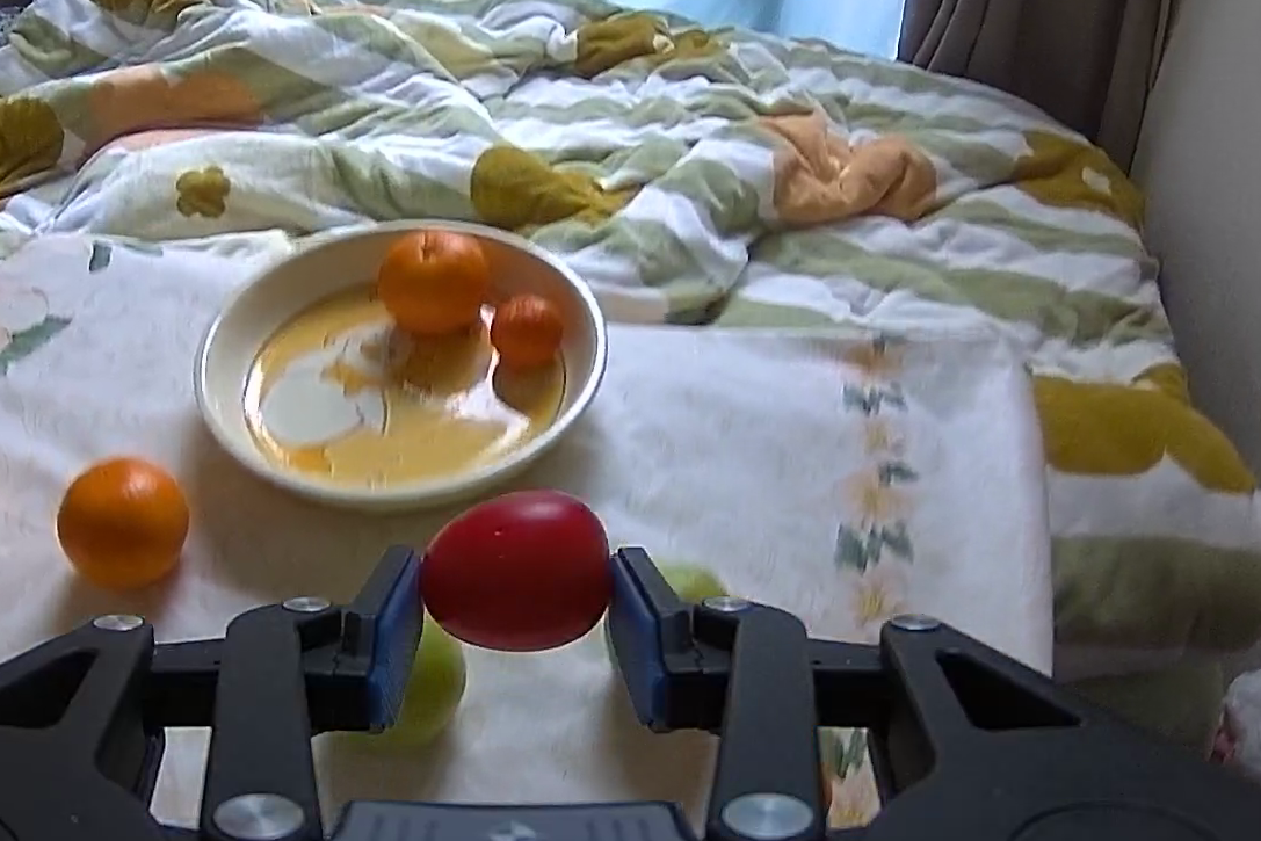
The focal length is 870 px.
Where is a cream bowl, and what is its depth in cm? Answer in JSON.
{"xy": [333, 263], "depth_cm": 47.1}
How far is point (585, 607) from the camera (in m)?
0.131
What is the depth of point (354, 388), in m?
0.422
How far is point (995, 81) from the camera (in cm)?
122.0
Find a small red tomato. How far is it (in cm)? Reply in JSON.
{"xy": [520, 578], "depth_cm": 13.0}
